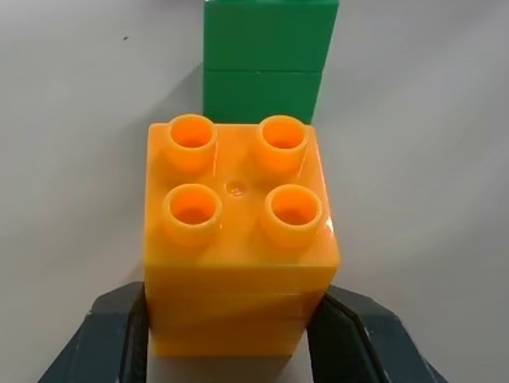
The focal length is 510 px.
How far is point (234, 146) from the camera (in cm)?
9.8
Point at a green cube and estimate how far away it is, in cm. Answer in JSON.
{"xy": [271, 8], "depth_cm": 12.1}
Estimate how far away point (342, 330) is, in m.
0.082
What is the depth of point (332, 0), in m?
0.120
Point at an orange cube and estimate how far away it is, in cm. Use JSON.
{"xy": [239, 240], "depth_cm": 8.6}
